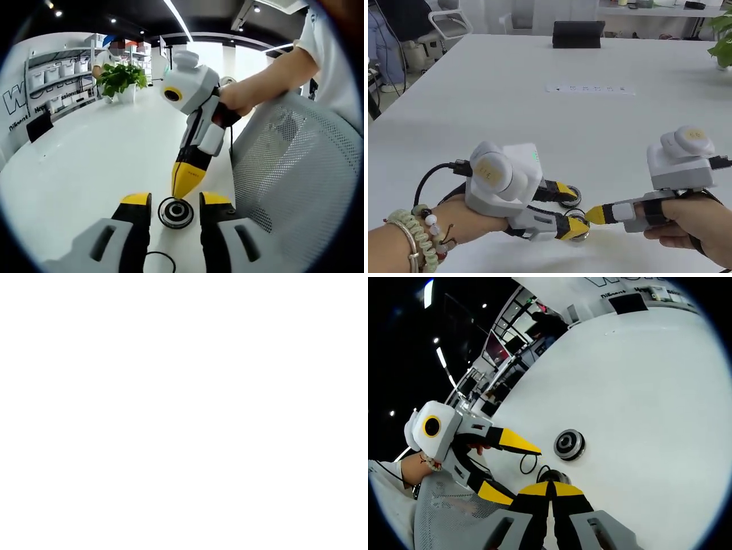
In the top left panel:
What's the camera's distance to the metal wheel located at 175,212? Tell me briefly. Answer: 13.2 cm from the camera.
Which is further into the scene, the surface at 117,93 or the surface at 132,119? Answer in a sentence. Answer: The farther one is the surface at 117,93.
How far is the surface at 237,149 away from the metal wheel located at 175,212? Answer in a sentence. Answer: I get 21.1 cm.
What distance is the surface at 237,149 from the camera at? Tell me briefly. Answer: Close to 26.8 cm.
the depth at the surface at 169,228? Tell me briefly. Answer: Maybe 12.6 cm.
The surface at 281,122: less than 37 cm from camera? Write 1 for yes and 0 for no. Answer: 1
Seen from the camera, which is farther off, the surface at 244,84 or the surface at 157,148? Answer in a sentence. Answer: The surface at 157,148 is farther.
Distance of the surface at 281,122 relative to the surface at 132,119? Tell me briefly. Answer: Estimated: 49.2 cm.
